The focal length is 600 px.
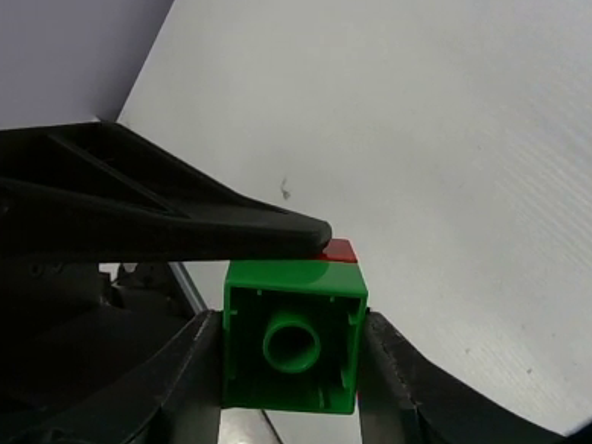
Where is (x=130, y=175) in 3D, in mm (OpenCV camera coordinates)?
(-44, -12, 158)

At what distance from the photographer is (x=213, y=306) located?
540mm

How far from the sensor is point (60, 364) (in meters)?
0.15

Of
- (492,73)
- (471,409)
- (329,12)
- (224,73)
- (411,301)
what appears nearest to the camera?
(471,409)

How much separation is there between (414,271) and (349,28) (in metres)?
0.19

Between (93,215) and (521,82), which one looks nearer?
(93,215)

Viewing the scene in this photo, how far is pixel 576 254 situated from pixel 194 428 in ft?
0.93

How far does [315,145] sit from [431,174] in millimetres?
110

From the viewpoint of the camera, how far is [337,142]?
0.46 m

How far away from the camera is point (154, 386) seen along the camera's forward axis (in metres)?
0.09

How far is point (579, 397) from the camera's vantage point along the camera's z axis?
1.035ft

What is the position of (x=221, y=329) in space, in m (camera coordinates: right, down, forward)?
(-0.017, 0.024, 0.134)

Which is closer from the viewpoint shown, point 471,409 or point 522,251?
point 471,409

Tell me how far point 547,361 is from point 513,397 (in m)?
0.03

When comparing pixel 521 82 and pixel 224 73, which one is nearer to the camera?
pixel 521 82

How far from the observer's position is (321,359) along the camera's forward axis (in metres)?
0.14

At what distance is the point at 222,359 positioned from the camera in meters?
0.13

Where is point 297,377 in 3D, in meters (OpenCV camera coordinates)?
(0.000, 0.037, 0.141)

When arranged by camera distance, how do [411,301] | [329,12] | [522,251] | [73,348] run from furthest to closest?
1. [329,12]
2. [411,301]
3. [522,251]
4. [73,348]

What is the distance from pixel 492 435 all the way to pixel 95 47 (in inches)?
27.30

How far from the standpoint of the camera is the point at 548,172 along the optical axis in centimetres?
34.0

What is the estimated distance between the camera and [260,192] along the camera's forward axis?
513mm

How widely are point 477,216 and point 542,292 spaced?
61mm
